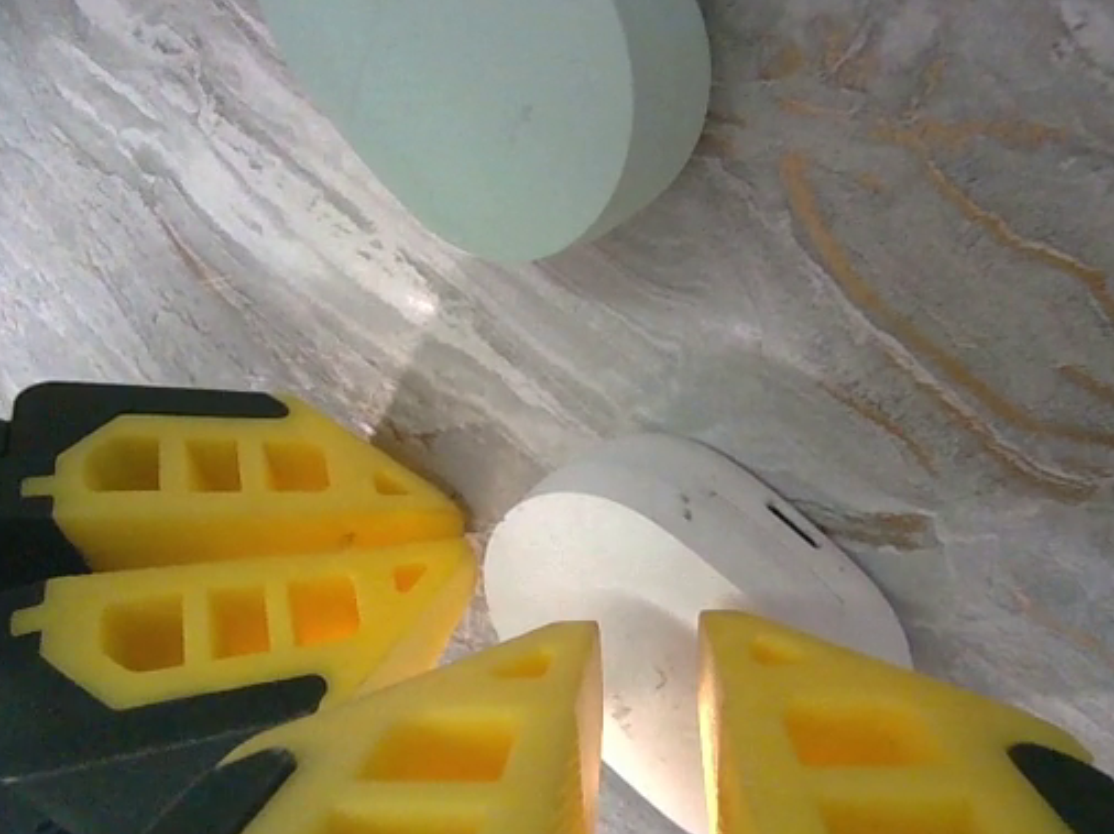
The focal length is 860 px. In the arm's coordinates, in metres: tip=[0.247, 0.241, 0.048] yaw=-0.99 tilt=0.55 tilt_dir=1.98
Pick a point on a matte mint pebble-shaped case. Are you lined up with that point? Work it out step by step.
Matte mint pebble-shaped case: pixel (474, 23)
Spot straight below the gripper: (690, 609)
Error right in the image ≈ -0.023 m
Error up in the image ≈ 0.065 m
Image right, in the arm's axes = (cos(yaw), sin(yaw)) = (cos(-0.99), sin(-0.99)) = (0.549, -0.836)
Image up, in the arm's axes = (-sin(yaw), cos(yaw)) = (0.836, 0.549)
Move = error right · image right + error up · image up = -0.023 · (0.549, -0.836) + 0.065 · (0.836, 0.549) = (0.042, 0.055) m
Target = tip + move = (0.247, 0.241) + (0.042, 0.055) = (0.289, 0.296) m
Length of the move = √(0.042² + 0.055²) = 0.069 m
Lined up (within 0.02 m)? 0.069 ≥ 0.02, so no
